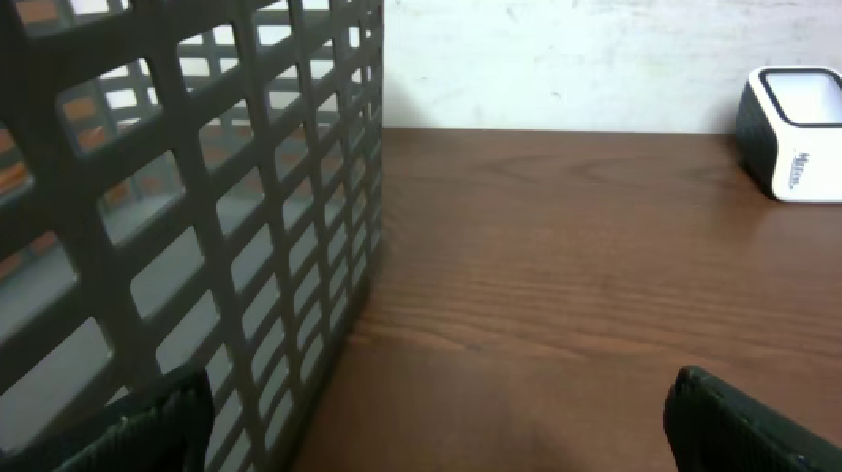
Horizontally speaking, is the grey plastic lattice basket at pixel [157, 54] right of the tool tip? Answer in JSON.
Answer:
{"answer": false}
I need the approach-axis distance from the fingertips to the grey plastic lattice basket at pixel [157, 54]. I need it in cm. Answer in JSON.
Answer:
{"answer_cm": 4.7}
